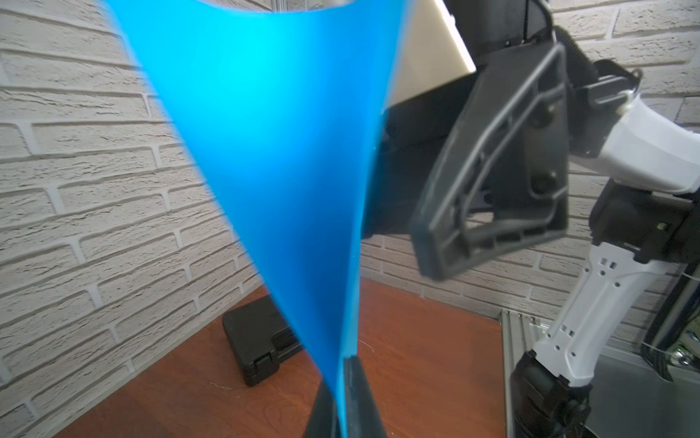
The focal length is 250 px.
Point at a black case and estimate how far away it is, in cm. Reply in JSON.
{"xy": [257, 342], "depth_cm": 53.8}
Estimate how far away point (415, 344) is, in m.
0.606
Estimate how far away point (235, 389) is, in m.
0.502
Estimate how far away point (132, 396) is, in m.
0.486
